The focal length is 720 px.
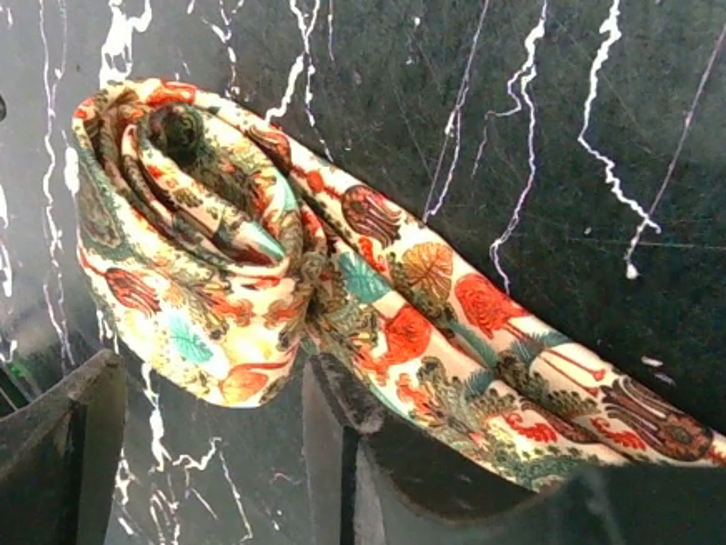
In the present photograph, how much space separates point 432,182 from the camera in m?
0.160

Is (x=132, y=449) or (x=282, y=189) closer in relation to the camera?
(x=282, y=189)

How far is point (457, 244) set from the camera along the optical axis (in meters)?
0.161

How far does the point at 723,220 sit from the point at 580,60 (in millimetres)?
35

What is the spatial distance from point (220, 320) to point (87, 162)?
52 mm

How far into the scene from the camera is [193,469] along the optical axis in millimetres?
288

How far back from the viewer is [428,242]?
6.33 inches

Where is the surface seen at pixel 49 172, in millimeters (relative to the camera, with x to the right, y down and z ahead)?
(-130, -42, 283)

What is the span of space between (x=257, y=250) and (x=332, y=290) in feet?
0.074

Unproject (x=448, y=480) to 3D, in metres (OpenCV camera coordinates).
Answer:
(0.009, 0.023, 0.081)

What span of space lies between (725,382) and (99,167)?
136mm

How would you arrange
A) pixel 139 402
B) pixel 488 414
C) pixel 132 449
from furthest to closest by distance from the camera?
1. pixel 132 449
2. pixel 139 402
3. pixel 488 414

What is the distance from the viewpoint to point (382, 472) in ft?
0.271

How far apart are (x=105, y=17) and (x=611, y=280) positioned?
16.9 centimetres

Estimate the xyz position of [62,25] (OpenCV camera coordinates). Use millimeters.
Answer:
(-104, -86, 238)

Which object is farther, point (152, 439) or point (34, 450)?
point (152, 439)

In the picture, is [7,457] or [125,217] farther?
[125,217]

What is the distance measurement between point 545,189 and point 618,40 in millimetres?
29

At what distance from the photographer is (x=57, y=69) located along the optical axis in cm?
25.0

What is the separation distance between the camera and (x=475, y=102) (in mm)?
147

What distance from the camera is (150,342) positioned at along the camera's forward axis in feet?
0.580

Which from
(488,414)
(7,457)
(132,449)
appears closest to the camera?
(7,457)

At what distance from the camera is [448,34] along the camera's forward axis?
0.145 meters
